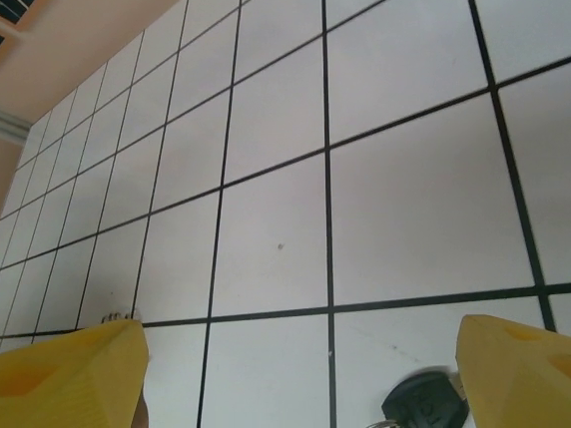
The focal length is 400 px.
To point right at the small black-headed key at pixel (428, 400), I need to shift 55 millimeters to the right and 80 millimeters down.
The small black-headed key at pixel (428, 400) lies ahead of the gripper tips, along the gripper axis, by 41 millimeters.
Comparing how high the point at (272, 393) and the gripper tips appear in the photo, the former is lower.
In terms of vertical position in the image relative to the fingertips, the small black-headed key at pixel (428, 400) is further down.
